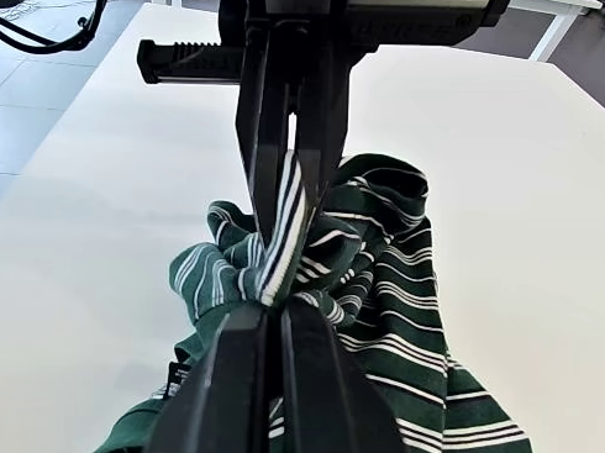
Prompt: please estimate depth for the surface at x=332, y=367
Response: 6.5 cm

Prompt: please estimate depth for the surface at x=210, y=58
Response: 16.7 cm

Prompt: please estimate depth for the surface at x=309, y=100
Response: 13.0 cm

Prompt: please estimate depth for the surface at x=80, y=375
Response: 18.9 cm

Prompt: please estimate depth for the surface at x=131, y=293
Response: 23.1 cm

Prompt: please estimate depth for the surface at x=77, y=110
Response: 38.3 cm

